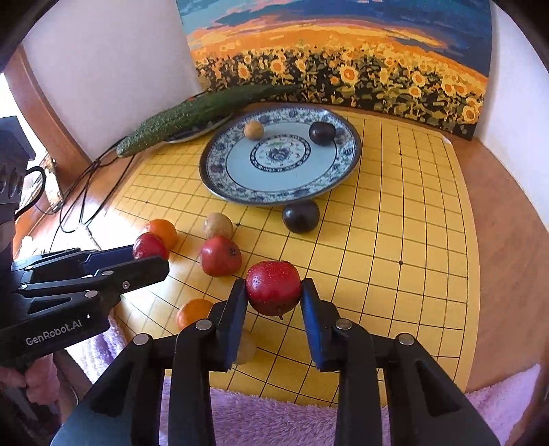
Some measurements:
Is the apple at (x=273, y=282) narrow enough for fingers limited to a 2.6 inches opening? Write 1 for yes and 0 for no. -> 1
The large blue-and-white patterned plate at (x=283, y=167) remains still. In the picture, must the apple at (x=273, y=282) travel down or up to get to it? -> up
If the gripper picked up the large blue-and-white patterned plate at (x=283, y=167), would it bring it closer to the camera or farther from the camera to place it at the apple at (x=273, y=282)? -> closer
